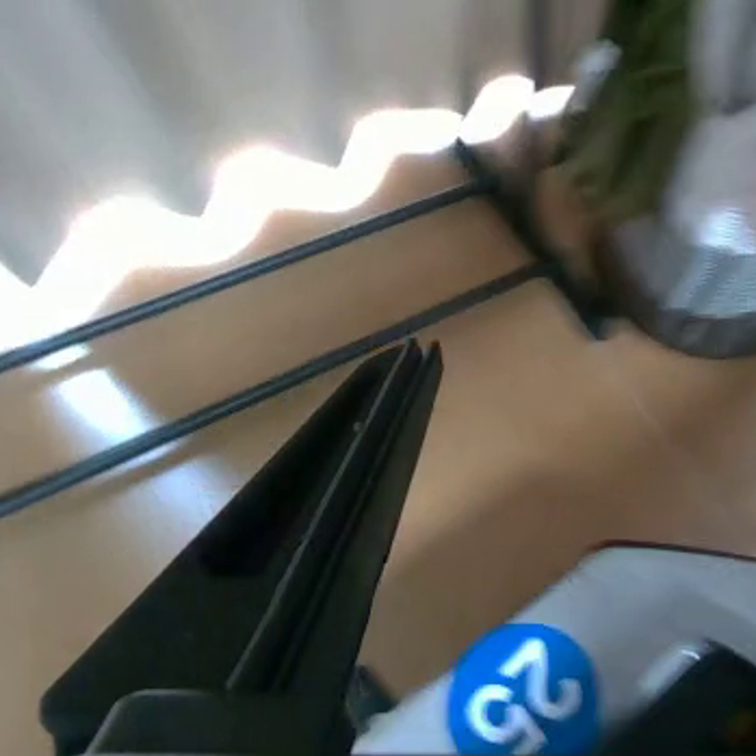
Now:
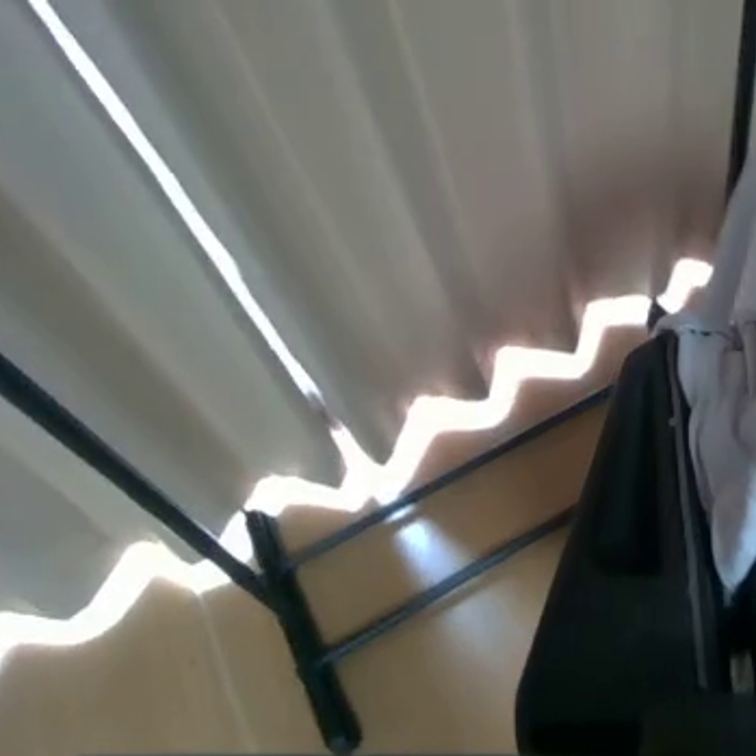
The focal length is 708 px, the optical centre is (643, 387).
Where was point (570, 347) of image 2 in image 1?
[332, 159]
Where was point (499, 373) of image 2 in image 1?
[222, 185]
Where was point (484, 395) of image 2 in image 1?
[198, 209]
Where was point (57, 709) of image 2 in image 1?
out of view
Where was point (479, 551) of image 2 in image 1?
[173, 414]
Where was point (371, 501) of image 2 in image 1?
[13, 339]
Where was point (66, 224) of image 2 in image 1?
out of view
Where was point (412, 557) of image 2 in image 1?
[74, 416]
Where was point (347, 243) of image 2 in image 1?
out of view
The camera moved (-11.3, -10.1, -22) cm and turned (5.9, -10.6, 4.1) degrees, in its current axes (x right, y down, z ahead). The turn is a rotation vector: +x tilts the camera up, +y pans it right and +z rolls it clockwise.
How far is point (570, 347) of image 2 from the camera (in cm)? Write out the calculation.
In image 1: (332, 159)
Lens distortion: small
Without the rotation = (332, 159) rotated by (-5.9, 10.6, -4.1) degrees = (472, 265)
Parallax in x = 472 - 570 = -98 px
Pixels from centre = 472 - 643 = -171 px
Depth = (focal length · move right - pixels from centre · move ahead) / parallax = (708 · (-11.3) - (-171) · (-22)) / (-98) = (-8000.4 - 3762) / (-98) = -11762.4 / (-98) = 120.0 cm
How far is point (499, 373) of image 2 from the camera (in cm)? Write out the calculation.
In image 1: (222, 185)
Lens distortion: small
Without the rotation = (222, 185) rotated by (-5.9, 10.6, -4.1) degrees = (381, 298)
Parallax in x = 381 - 499 = -118 px
Pixels from centre = 381 - 643 = -262 px
Depth = (focal length · move right - pixels from centre · move ahead) / parallax = (708 · (-11.3) - (-262) · (-22)) / (-118) = (-8000.4 - 5764) / (-118) = -13764.4 / (-118) = 116.6 cm
